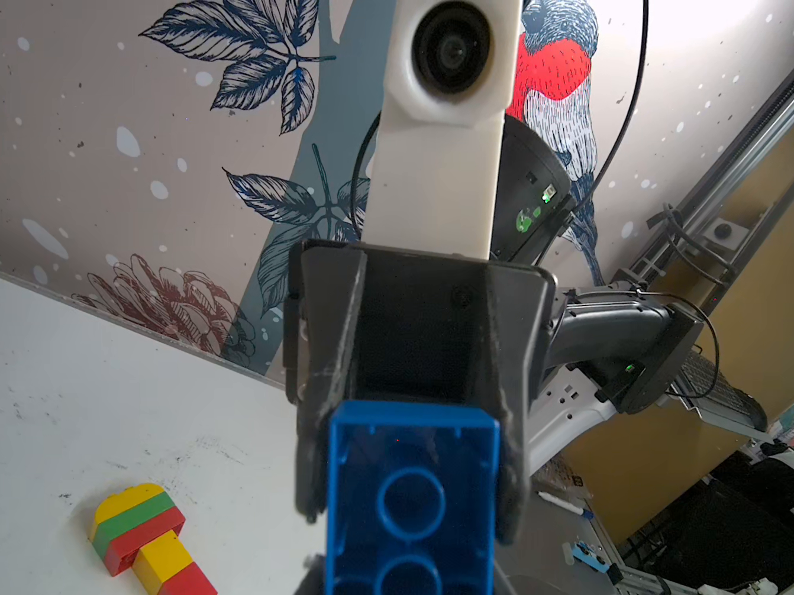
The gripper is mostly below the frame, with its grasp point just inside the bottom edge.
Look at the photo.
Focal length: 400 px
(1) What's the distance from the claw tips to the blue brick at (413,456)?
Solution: About 3.6 cm.
